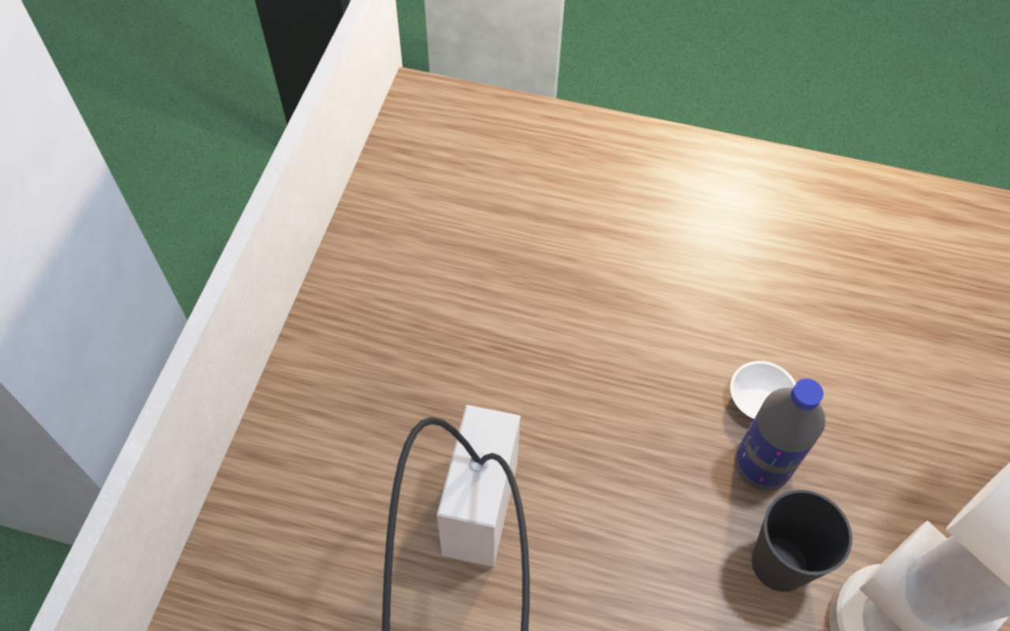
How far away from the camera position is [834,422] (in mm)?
1162

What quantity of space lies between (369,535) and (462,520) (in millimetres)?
175

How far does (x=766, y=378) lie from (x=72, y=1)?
2375 millimetres

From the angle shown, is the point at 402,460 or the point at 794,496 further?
the point at 794,496

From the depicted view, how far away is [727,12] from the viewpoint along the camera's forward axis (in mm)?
2727

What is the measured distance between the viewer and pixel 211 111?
2.501m

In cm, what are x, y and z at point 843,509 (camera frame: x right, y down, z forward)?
(39.1, 22.3, 110.5)

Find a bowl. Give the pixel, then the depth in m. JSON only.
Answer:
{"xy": [757, 385], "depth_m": 1.182}

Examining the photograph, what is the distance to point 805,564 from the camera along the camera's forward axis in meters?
1.066

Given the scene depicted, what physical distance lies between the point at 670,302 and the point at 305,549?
1.799 ft

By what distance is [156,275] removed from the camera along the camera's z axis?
1488mm

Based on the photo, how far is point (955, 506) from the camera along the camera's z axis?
1.108 meters

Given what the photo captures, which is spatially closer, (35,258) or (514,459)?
(514,459)

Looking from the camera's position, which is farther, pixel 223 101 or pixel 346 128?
pixel 223 101

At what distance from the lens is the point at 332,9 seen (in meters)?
1.948

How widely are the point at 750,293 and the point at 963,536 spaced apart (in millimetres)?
665

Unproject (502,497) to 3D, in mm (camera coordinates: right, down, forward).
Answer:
(-3, 185, 975)

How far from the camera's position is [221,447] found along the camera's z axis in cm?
111.1
